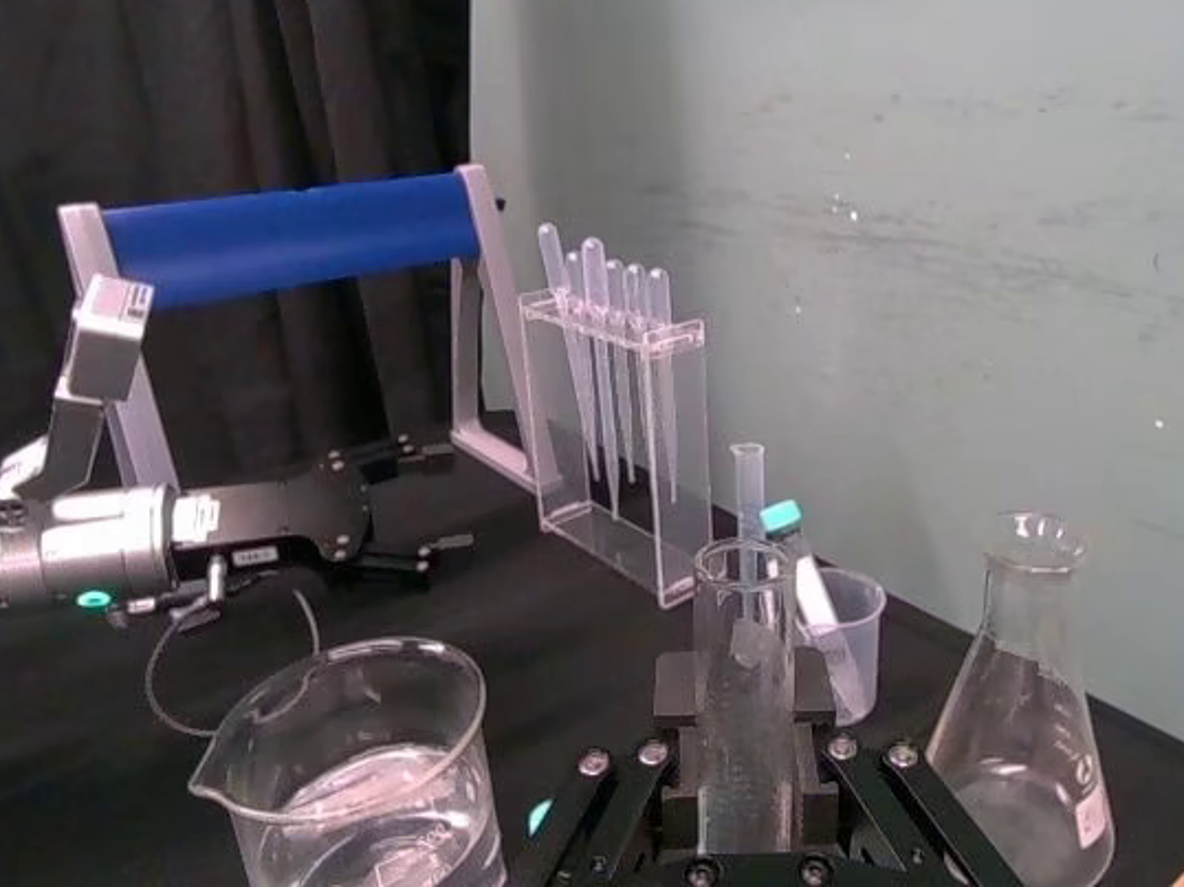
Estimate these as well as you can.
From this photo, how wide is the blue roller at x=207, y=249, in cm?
That'd be about 6.9 centimetres.
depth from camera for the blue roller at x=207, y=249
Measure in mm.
I'd estimate 595 millimetres.
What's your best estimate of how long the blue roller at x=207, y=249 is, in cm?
About 25.3 centimetres.
